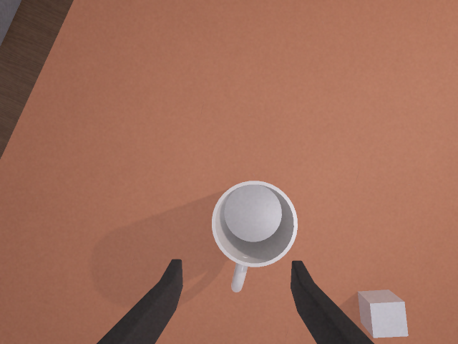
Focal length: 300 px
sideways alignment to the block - right: 14.9 cm
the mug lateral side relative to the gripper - right
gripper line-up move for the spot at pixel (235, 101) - left: 0.3 cm, up: 9.9 cm
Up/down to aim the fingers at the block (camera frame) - down
